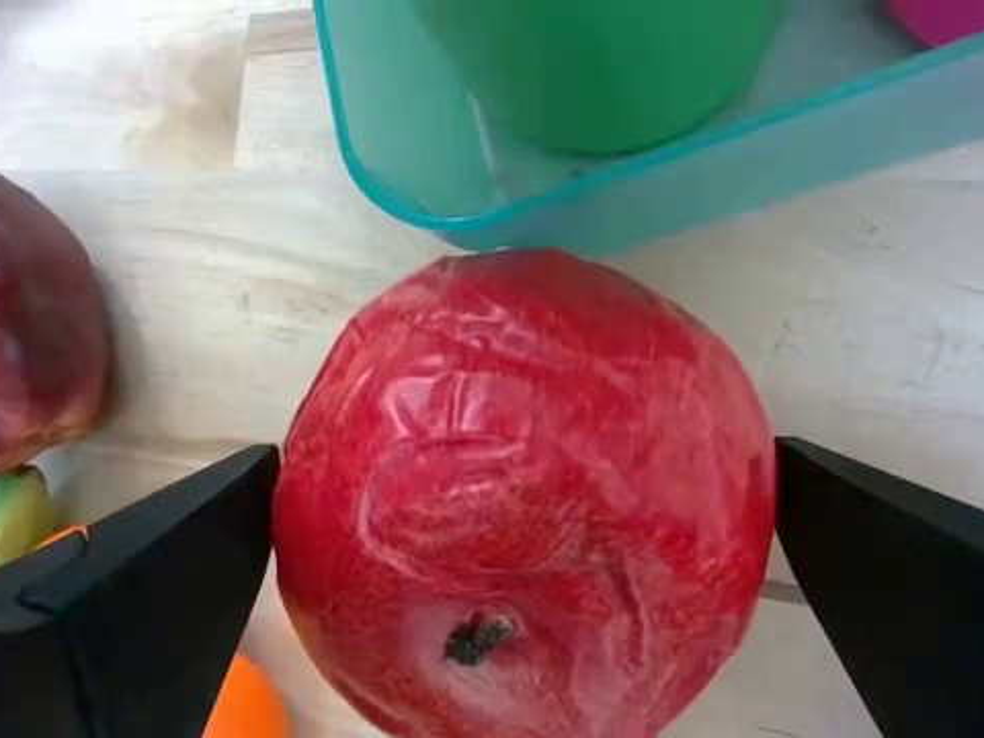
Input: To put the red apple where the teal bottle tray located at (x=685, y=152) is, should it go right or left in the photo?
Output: Right
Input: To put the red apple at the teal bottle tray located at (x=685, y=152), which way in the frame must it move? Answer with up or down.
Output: Up
